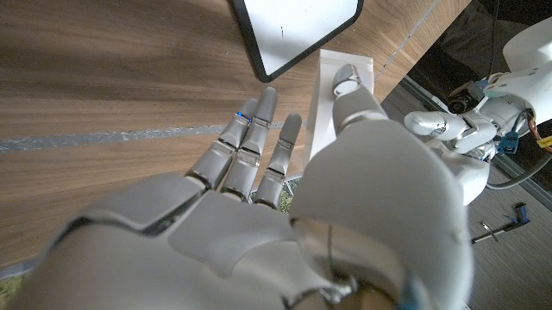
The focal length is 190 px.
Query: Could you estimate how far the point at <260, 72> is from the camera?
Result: 12.2 inches.
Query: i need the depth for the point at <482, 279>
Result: 67.3 inches.
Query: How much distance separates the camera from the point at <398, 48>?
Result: 21.2 inches.
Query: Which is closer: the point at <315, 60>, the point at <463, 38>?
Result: The point at <315, 60>.
